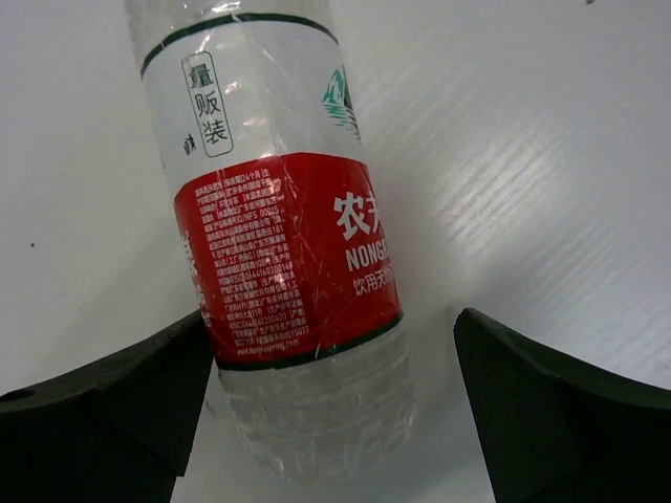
> depth of the spot at pixel (86, 171) relative to the spot at pixel (262, 163), how much more
By about 73 mm.
> What's the camera's distance to the spot at pixel (142, 235)?
177 mm from the camera.
> the spot at pixel (523, 49) vs the spot at pixel (239, 465), which is further away
The spot at pixel (239, 465), I'd say.
> Please compare the spot at pixel (475, 205) and the spot at pixel (202, 429) and say which is nearer to the camera.
The spot at pixel (475, 205) is nearer the lens.
> What's the distance between the spot at pixel (239, 465) and the spot at pixel (86, 171)?
I'd say 145 mm.
